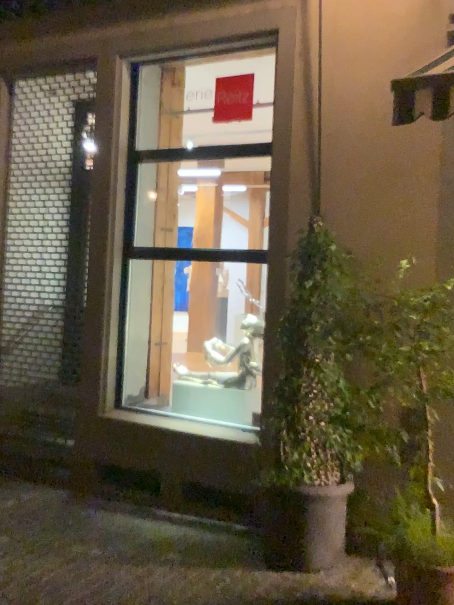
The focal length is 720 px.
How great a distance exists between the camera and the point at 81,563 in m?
4.58

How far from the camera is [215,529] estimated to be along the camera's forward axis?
5.07 m

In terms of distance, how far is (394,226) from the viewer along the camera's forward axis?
15.8 ft

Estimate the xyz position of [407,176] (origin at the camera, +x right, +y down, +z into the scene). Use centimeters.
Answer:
(120, -83, 472)

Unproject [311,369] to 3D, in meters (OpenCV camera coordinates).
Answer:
(0.52, 0.42, 4.51)

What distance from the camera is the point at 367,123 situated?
16.2ft

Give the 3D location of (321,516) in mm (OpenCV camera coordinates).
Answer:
(566, 1281, 4439)

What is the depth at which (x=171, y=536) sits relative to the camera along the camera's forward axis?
16.3ft

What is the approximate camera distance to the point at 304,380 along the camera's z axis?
4.59 metres

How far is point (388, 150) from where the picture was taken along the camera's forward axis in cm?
480

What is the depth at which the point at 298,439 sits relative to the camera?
4627mm

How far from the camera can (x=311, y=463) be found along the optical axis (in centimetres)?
456
